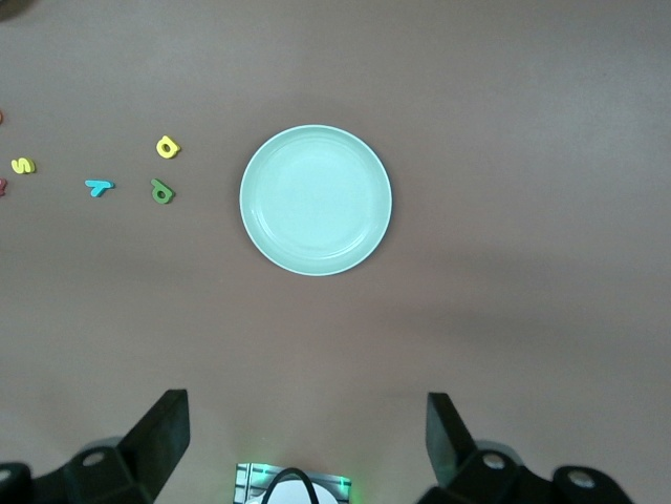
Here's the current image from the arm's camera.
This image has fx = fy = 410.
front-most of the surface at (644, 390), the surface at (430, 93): the surface at (430, 93)
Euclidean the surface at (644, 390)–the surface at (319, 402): 51.0 cm
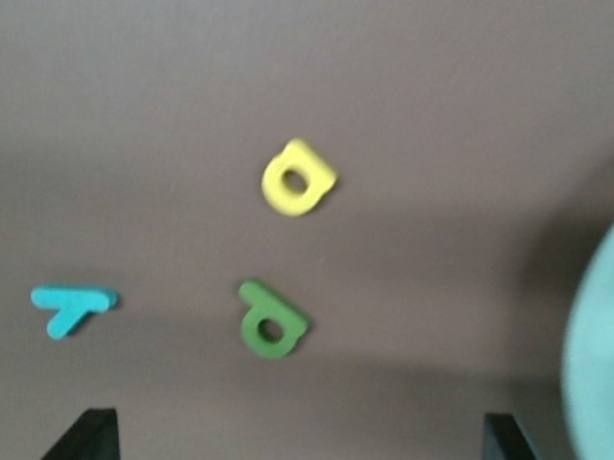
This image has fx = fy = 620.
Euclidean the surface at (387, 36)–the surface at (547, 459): 18.8 cm
